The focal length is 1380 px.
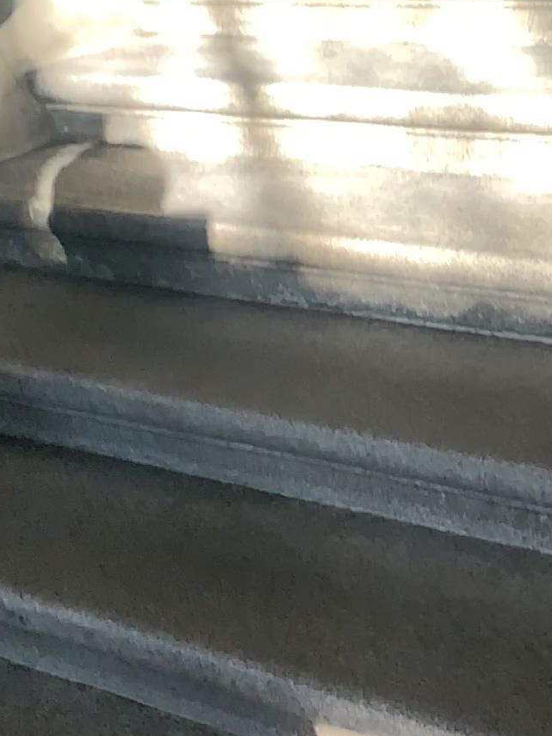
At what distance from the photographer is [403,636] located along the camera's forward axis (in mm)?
1569

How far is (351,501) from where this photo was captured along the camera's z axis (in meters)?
1.81

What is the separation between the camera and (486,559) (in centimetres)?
170

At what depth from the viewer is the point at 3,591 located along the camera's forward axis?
177 cm

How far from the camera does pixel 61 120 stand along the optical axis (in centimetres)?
259

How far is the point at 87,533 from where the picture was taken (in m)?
1.86

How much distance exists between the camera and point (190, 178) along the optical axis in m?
2.35

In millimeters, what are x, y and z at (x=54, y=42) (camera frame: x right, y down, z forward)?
(-439, -647, 2748)

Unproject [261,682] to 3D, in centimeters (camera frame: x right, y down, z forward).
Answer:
(-2, 36, 158)

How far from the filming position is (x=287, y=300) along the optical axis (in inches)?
82.2

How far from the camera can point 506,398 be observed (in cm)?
179
